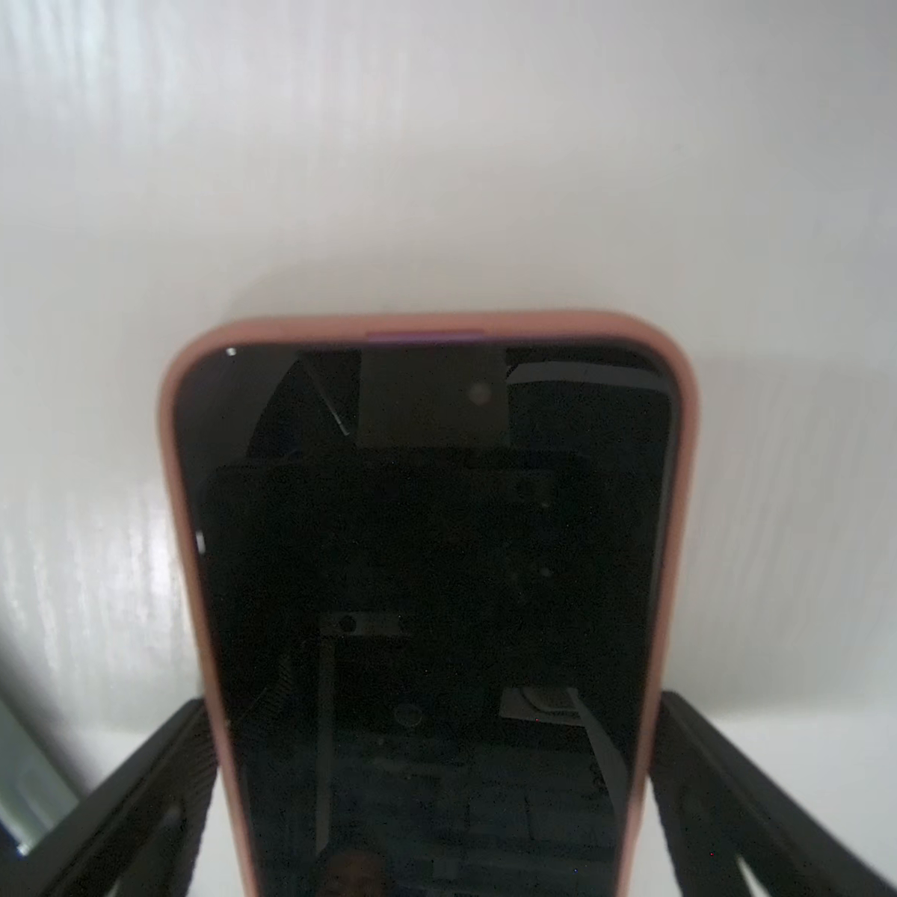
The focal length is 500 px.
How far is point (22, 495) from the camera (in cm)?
8.3
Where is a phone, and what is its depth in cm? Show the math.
Position in the image: (427, 478)
Edges: (191, 607), (671, 602)
Size in the image = sqrt((671 - 191)^2 + (607 - 602)^2) = 480 px
Real size: about 7.5 cm
Distance from the camera = focal length * real size / size in the image = 500 * 7.5 / 480 = 7.8 cm
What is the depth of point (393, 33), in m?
0.066
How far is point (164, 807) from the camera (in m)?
0.079
